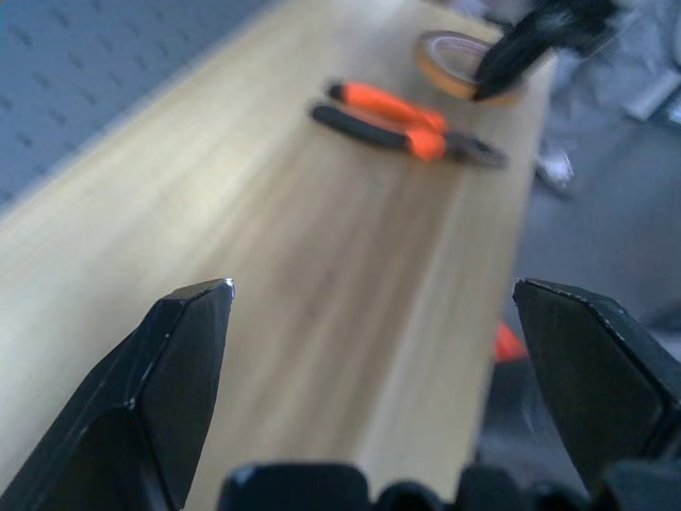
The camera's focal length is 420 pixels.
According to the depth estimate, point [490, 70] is 369 mm from the camera.
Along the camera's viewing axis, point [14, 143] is 242 mm out.
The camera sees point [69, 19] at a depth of 241 mm.
